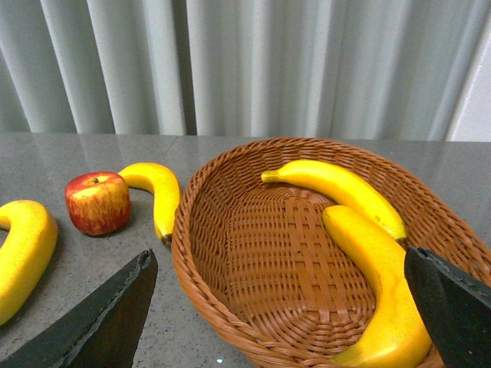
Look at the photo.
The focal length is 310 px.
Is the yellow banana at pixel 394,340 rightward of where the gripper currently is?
yes
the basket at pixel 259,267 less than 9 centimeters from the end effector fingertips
no
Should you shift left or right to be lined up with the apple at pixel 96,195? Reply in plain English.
From the hand's current position, the apple at pixel 96,195 is to the left.
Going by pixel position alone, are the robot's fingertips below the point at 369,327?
No.
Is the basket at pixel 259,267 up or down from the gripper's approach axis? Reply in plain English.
For pointing at the basket at pixel 259,267, the required vertical shift in gripper coordinates is down.
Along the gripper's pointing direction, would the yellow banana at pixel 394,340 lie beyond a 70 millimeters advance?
no
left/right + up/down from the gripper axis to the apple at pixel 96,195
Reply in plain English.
Aligning the claw with the apple at pixel 96,195 in the tool frame takes 17.2 centimeters to the left and 10.3 centimeters down.
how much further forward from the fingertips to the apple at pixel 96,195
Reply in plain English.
The axial distance from the jaws to the apple at pixel 96,195 is 20.5 centimeters.
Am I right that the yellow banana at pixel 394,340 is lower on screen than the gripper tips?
Yes.
